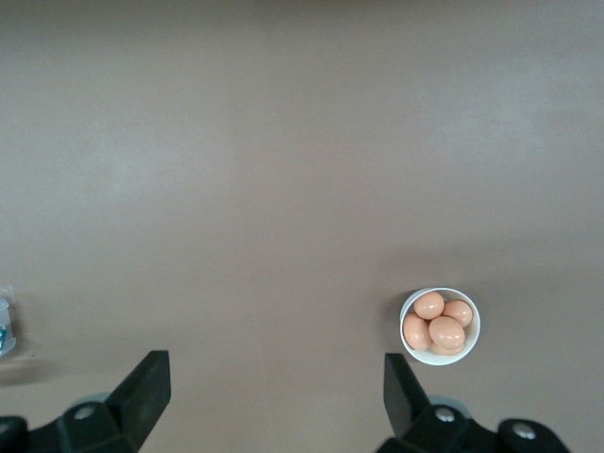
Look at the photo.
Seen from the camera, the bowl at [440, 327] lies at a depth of 20.2 inches.
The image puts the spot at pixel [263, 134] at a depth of 21.5 inches.
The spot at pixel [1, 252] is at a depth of 22.2 inches.
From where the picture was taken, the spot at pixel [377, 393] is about 23.3 inches away.
